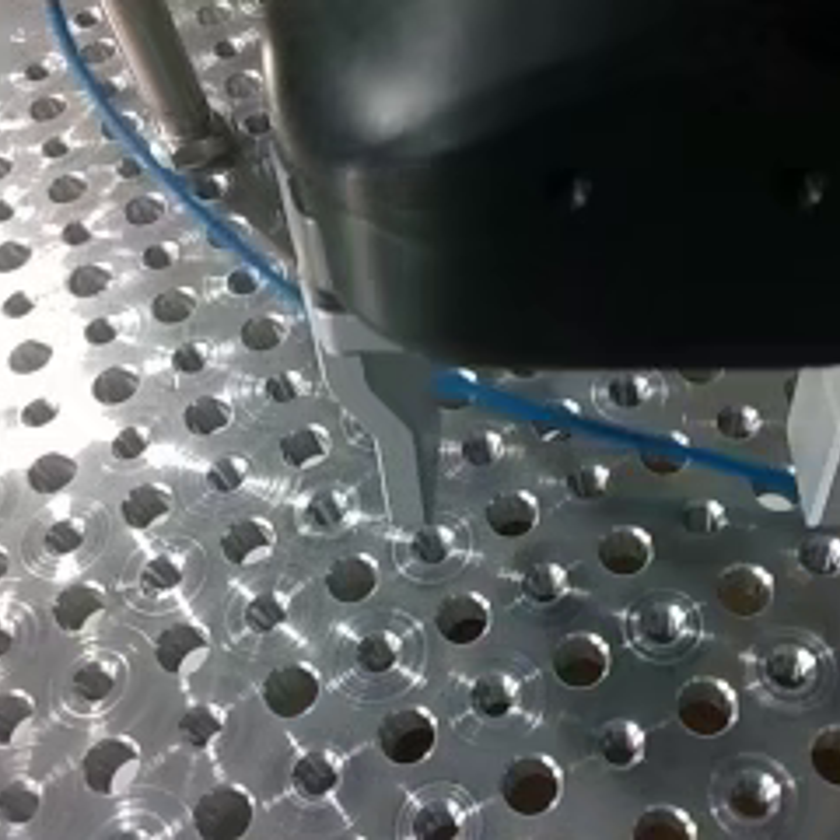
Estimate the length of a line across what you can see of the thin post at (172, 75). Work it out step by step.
Real size ≈ 1.1 cm
Opposite edges: (140, 90), (190, 67)
Size in pixels = √((190 - 140)² + (90 - 67)²) = 55 px
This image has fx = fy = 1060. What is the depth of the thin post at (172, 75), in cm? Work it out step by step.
Depth = focal length · real size / size in pixels = 1060 · 1.1 / 55 = 21.2 cm
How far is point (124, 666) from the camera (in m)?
0.170
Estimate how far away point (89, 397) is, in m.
0.199
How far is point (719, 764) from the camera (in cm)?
15.4
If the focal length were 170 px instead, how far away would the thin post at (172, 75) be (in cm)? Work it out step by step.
Depth = focal length · real size / size in pixels = 170 · 1.1 / 55 = 3.4 cm
